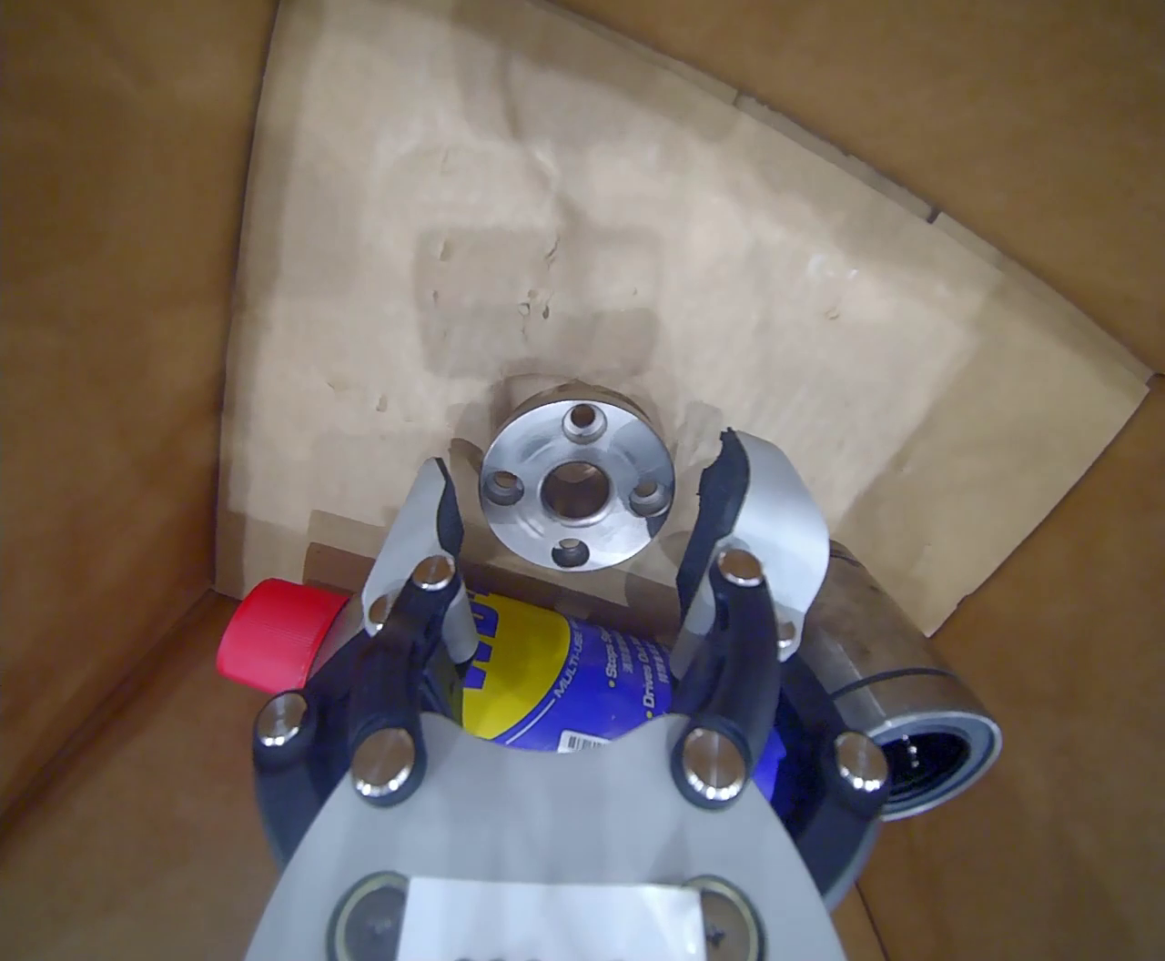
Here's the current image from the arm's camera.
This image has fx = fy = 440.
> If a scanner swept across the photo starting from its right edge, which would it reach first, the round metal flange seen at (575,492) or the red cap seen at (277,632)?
the round metal flange
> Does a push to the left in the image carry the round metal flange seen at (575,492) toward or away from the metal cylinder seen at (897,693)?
away from
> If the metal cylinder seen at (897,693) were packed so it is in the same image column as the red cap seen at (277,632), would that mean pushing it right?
no
